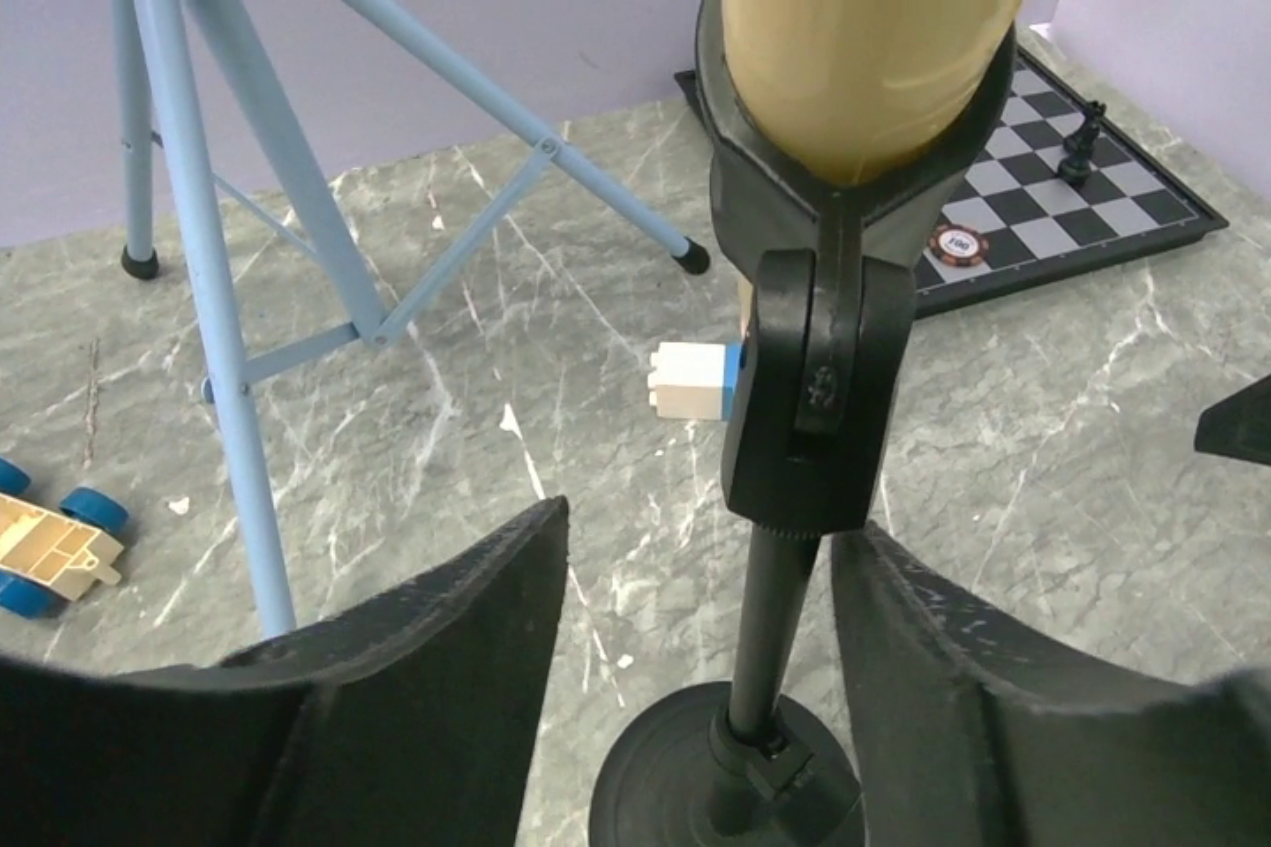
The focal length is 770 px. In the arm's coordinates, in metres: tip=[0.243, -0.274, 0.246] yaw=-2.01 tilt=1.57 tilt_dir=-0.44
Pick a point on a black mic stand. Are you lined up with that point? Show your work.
Black mic stand: at (761, 618)
Spot straight below the gripper: (683, 794)
Error right in the picture ~ 0.012 m
Error up in the picture ~ -0.016 m (measured parallel to the ground, though from here the point appears above the landing spot)
Picture right, in the arm's axes = (cos(yaw), sin(yaw)) = (cos(-2.01), sin(-2.01)) = (-0.425, -0.905)
Picture up, in the arm's axes = (-sin(yaw), cos(yaw)) = (0.905, -0.425)
Move = error right * picture right + error up * picture up = 0.012 * (-0.425, -0.905) + (-0.016) * (0.905, -0.425) = (-0.020, -0.004) m
New position = tip + move = (0.243, -0.274) + (-0.020, -0.004) = (0.223, -0.278) m
Distance to move = sqrt((-0.020)**2 + (-0.004)**2) = 0.02040 m
Lined up (within 0.02 m)? 0.02040 >= 0.02, so no
